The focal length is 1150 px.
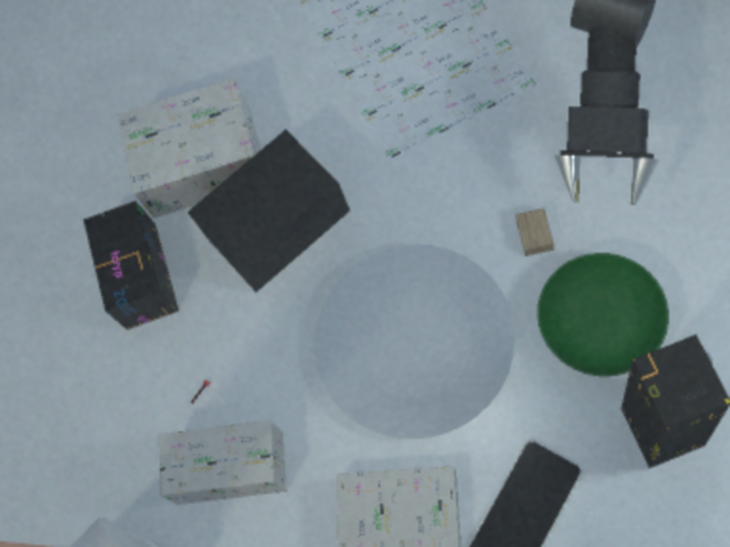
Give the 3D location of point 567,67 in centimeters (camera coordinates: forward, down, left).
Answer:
(143.6, -26.0, -25.6)

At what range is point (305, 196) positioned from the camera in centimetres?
133.0

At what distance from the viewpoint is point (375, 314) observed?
1.36 m

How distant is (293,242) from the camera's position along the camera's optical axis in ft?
4.47

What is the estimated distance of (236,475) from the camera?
1256mm

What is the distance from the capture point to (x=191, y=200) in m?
1.43

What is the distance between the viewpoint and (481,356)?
1.32 meters

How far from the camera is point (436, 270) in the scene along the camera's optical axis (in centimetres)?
135.9

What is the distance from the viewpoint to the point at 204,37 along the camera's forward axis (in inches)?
60.31

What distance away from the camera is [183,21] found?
154.5cm
